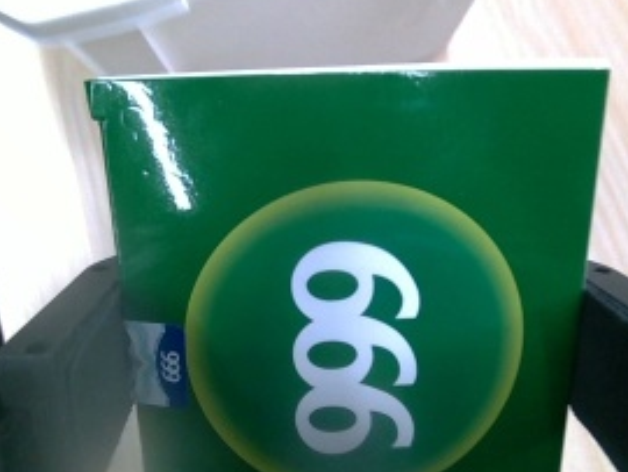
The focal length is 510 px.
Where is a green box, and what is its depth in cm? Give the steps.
Position in the image: (354, 203)
Endpoints: (124, 300), (580, 296)
Size in pixels = sqrt((580 - 124)^2 + (300 - 296)^2) = 456 px
Physical size ≈ 7.3 cm
Distance from the camera = focal length * physical size / size in pixels = 510 * 7.3 / 456 = 8.2 cm
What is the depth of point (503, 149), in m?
0.07
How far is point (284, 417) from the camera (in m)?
0.08
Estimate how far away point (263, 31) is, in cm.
17.4
